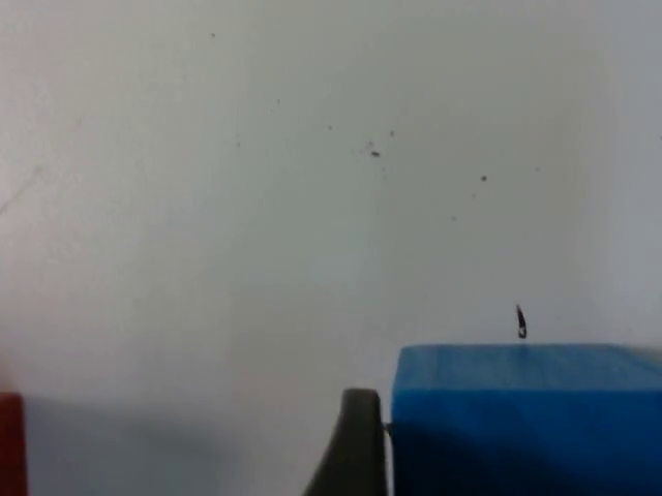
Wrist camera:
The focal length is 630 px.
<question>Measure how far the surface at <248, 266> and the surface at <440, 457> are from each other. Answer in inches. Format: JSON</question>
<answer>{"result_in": 3.0}</answer>
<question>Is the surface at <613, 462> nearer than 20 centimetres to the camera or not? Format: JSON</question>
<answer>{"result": true}</answer>
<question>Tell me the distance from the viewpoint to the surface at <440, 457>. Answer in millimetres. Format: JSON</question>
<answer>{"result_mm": 102}</answer>
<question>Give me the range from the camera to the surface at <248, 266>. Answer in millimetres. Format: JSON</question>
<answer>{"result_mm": 161}</answer>
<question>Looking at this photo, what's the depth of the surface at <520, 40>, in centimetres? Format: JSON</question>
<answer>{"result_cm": 14.9}</answer>
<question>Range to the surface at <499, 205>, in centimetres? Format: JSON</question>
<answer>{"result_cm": 15.1}</answer>
